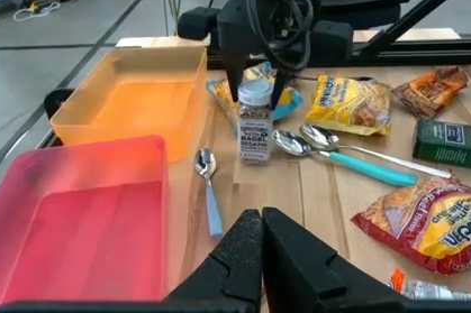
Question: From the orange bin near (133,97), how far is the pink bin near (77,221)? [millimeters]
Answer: 295

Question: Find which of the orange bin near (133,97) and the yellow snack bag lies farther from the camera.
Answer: orange bin

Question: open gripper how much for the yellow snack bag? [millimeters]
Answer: 108

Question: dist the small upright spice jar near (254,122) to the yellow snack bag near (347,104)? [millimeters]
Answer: 168

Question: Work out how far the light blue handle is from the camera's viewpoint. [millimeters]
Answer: 465

